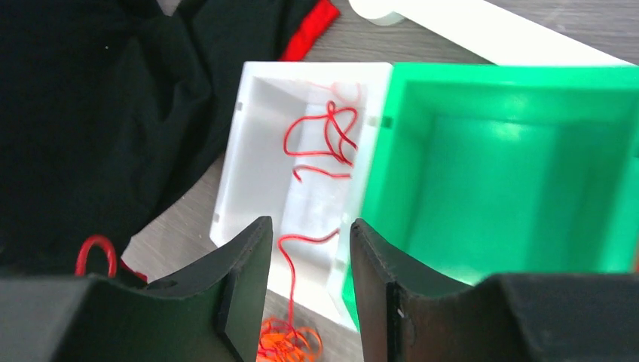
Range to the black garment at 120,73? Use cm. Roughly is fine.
About 34 cm.
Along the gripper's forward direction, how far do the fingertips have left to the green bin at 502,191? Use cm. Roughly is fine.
About 6 cm.
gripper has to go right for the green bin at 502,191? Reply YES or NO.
YES.
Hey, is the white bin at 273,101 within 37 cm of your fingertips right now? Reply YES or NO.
YES.
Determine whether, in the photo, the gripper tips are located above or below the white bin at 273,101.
Below.
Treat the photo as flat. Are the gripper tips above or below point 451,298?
Above.
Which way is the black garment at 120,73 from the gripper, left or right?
Left.
